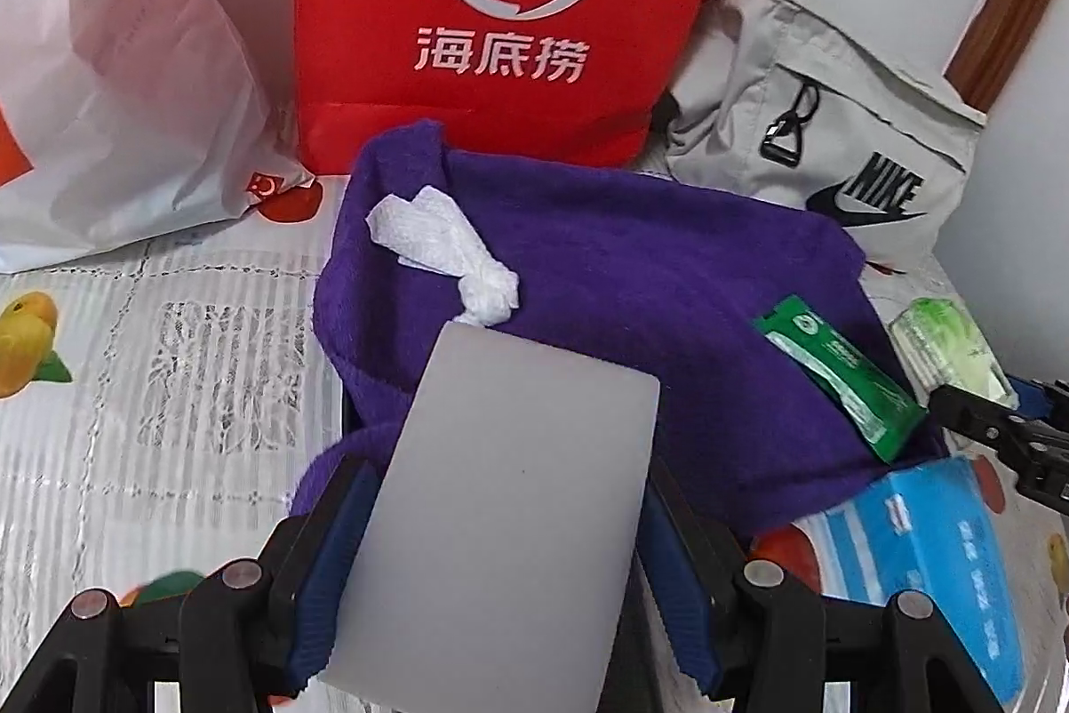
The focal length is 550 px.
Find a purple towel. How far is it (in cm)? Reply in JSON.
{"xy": [650, 275], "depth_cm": 32.3}
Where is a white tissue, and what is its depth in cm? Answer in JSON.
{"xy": [428, 230], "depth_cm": 27.6}
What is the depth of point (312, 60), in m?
0.259
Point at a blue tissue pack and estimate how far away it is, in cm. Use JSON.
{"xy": [917, 532], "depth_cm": 19.0}
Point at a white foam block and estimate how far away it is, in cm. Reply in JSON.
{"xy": [482, 599], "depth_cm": 9.0}
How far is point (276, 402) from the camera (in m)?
0.229
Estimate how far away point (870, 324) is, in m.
0.310
